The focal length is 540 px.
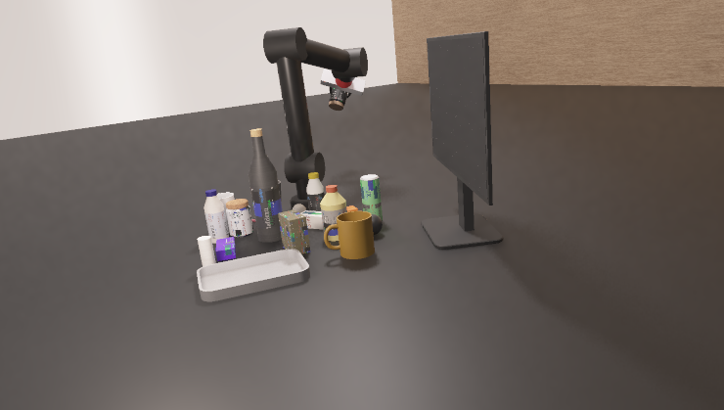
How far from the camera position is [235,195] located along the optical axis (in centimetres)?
201.9

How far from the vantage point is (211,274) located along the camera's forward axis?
1.278 m

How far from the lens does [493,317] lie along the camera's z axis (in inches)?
38.02

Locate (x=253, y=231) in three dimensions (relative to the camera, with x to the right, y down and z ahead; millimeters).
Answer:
(-315, 77, 1576)

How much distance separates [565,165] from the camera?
6.462 ft

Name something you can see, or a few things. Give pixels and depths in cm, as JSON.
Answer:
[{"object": "bottle", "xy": [332, 209], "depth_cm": 140.7}, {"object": "box", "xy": [225, 249], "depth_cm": 136.6}]

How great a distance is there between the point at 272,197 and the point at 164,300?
406 mm

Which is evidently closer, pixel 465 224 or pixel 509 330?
pixel 509 330

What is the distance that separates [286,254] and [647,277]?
2.590ft

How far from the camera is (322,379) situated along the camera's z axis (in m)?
0.831

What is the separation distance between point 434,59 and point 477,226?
458mm

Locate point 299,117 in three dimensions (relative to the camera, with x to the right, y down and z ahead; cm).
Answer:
(-18.8, -26.3, 164.5)

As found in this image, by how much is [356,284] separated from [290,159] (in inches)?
26.29

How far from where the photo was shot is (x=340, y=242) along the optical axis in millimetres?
1303

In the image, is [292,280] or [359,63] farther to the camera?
[359,63]

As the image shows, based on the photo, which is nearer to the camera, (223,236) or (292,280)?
(292,280)

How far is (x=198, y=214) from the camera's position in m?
1.807

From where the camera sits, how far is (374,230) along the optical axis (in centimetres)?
141.9
